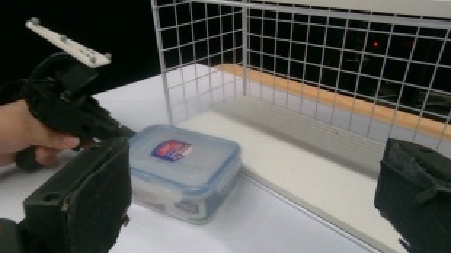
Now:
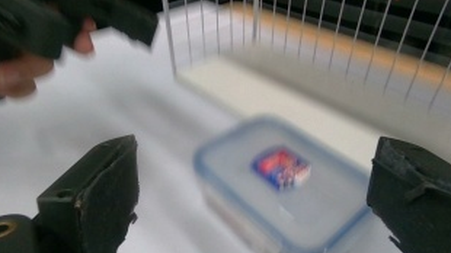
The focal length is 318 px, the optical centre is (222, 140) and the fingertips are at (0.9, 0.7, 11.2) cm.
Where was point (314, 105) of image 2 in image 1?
[304, 154]
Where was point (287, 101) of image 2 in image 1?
[278, 151]
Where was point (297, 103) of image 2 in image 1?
[287, 153]
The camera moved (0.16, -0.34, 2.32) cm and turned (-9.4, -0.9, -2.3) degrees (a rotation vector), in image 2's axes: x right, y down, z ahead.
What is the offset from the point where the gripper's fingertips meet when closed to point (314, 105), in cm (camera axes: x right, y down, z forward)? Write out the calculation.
Match in image 1: (304, 154)
Lens distortion: small
With the camera's turn undone = (304, 154) rotated by (9.4, 0.9, 2.3) degrees = (310, 105)
Shift in x = 310 - 314 = -4 px, too small to triangulate
Estimated depth: about 35.6 cm
Right of the camera: about 10.5 cm
Down from the camera: about -4.0 cm
From the fingertips = (right, down, depth) - fingertips = (10.5, -4.0, 35.6) - (0.9, 0.7, 11.2) = (9.6, -4.7, 24.4) cm
Would the fingertips close on that exact spot? no
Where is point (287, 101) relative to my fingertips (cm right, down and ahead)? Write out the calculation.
Match in image 1: (278, 151)
Lens distortion: small
With the camera's turn undone = (278, 151) rotated by (9.4, 0.9, 2.3) degrees = (284, 101)
Shift in x = 284 - 287 = -3 px, too small to triangulate
Estimated depth: about 36.5 cm
Right of the camera = (x - centre x) * depth / focal length = (287 - 222) * 36.5 / 318 = 7.5 cm
Down from the camera = (y - centre y) * depth / focal length = (101 - 140) * 36.5 / 318 = -4.5 cm
From the fingertips = (right, down, depth) - fingertips = (7.5, -4.5, 36.5) - (0.9, 0.7, 11.2) = (6.6, -5.2, 25.3) cm
Would the fingertips close on that exact spot? no
